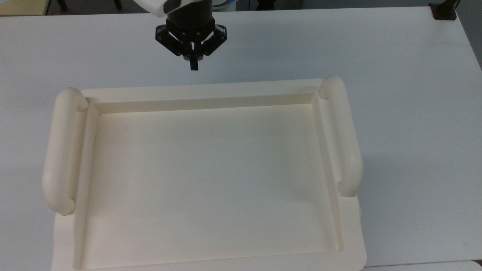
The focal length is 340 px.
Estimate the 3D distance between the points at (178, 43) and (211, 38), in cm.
6.3
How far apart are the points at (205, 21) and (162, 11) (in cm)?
9.4
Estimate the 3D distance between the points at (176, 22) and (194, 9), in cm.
4.0
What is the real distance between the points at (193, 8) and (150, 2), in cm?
7.9
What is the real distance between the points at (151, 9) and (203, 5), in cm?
9.2
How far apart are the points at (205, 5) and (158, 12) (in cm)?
9.1
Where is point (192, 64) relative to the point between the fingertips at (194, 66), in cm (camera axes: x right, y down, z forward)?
-0.2, 0.1, -2.0
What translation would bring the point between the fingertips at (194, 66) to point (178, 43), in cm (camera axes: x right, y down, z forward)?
-2.4, -3.4, -4.5
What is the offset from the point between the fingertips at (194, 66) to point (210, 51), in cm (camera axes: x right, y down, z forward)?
3.5, -1.7, -4.9
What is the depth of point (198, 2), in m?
0.512
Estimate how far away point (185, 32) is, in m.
0.577
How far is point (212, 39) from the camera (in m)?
0.611
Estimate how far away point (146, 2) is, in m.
0.457
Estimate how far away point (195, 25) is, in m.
0.541
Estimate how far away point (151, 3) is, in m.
0.455
